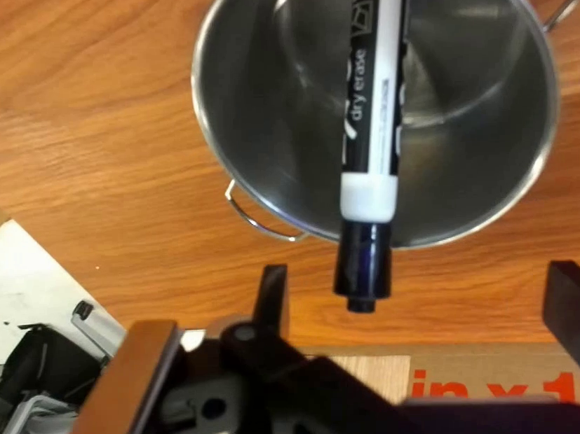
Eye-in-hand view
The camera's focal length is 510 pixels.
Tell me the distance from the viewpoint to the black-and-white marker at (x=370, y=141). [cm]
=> 14.4 cm
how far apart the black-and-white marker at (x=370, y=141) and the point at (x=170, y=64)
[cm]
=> 12.4 cm
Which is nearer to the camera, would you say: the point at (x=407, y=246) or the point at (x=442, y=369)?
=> the point at (x=407, y=246)
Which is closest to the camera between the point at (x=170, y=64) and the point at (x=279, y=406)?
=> the point at (x=279, y=406)
